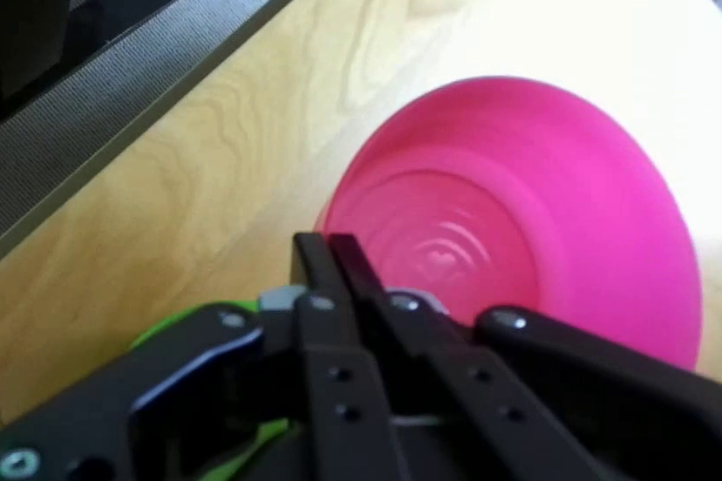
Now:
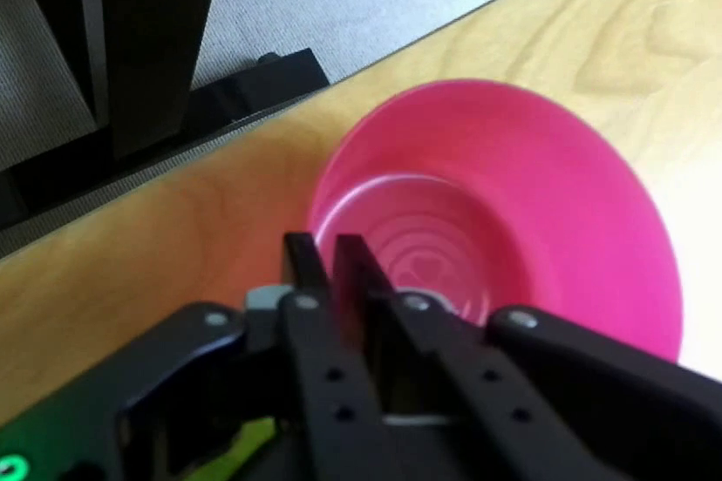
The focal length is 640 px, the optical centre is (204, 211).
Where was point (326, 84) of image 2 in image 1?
out of view
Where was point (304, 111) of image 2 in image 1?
[222, 73]
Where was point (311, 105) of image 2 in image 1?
[226, 66]
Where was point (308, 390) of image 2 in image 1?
on the gripper
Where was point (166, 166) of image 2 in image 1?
[49, 95]
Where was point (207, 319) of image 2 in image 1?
on the gripper
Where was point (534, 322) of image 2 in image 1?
on the gripper
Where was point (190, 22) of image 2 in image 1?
out of view
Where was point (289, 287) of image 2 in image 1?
on the gripper
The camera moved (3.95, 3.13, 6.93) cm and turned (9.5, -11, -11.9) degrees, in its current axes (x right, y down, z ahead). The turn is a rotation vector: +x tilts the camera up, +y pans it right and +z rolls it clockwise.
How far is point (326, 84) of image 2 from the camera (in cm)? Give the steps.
Match in image 1: out of view, so can't triangulate
Depth by eye ≈ 97.6 cm
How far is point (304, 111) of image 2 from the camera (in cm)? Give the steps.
Match in image 1: (222, 73)
Lens distortion: small
With the camera's turn undone = (222, 73) rotated by (-9.5, 11, 11.9) degrees = (362, 198)
Disparity in y = 198 - 111 = 87 px
Pixels from centre = 198 - 211 = -13 px
Depth = (focal length × move down - pixels from centre × move ahead) / disparity = (640 × 3.13 - (-13) × 6.93) / 87 = (2003.2 - (-90.09)) / 87 = 2093.29 / 87 = 24.1 cm
